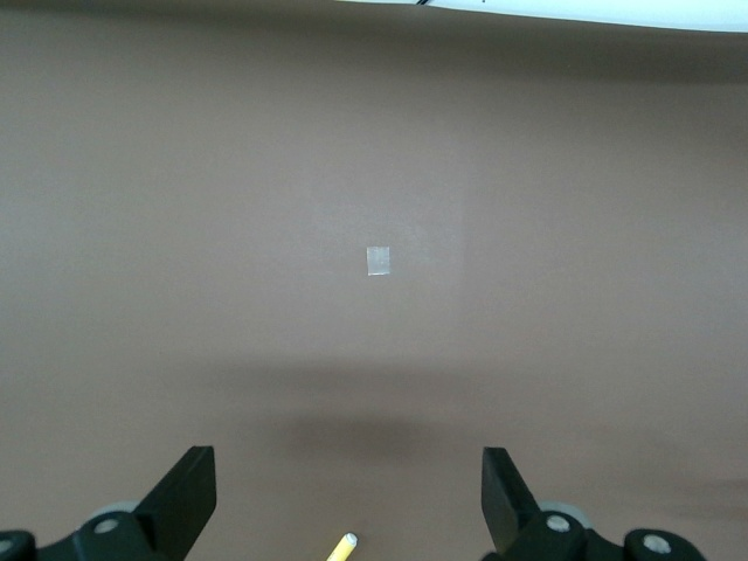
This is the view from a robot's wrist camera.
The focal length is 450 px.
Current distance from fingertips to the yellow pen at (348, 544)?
37.4 cm

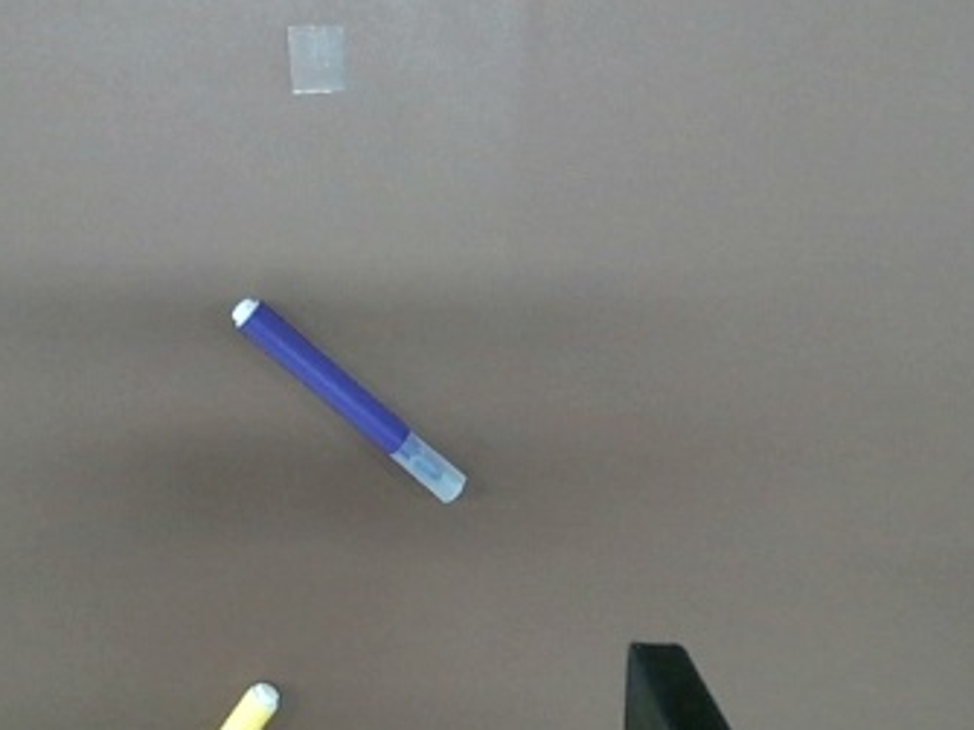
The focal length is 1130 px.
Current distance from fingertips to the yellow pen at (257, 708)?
39.6 cm

